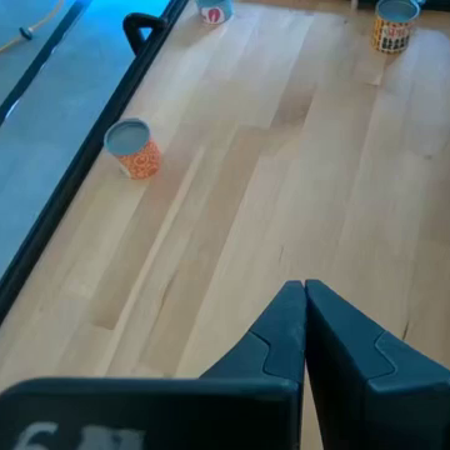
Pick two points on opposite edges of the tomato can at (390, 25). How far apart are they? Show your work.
Real span ≈ 5.7 cm
Edge pixels: (375, 23), (412, 29)
Span in the image = √((412 - 375)² + (29 - 23)²) = 37 px
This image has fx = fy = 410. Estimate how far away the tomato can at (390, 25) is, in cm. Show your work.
Distance from the camera = focal length · real span / span in the image = 410 · 5.7 / 37 = 63.2 cm
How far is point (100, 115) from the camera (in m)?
0.634
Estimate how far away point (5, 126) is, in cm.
191.3
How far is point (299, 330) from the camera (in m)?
0.076
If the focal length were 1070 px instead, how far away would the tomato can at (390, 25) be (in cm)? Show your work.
Distance from the camera = focal length · real span / span in the image = 1070 · 5.7 / 37 = 164.8 cm
